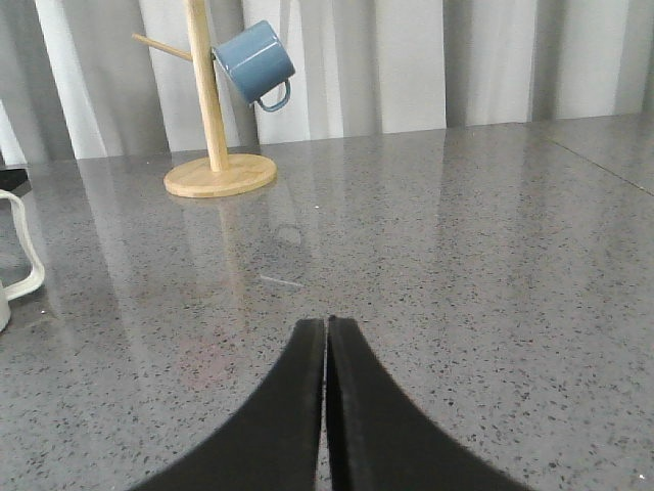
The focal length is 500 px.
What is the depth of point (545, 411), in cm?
24.3
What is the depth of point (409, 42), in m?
0.702
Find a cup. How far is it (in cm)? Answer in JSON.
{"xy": [255, 60], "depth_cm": 54.3}
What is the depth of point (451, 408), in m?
0.247
